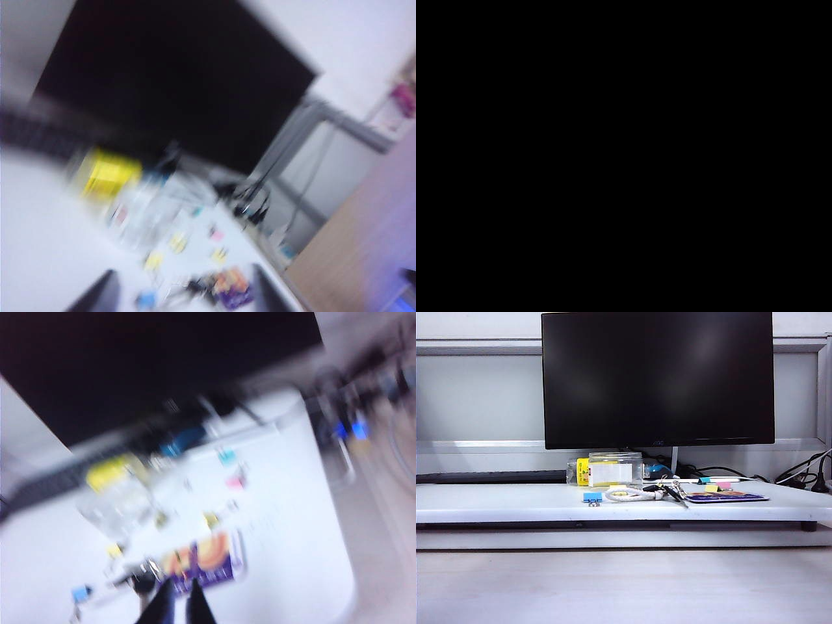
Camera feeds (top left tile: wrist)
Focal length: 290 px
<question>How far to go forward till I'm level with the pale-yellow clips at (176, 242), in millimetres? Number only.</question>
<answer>318</answer>
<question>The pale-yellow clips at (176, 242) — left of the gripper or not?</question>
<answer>Yes.</answer>
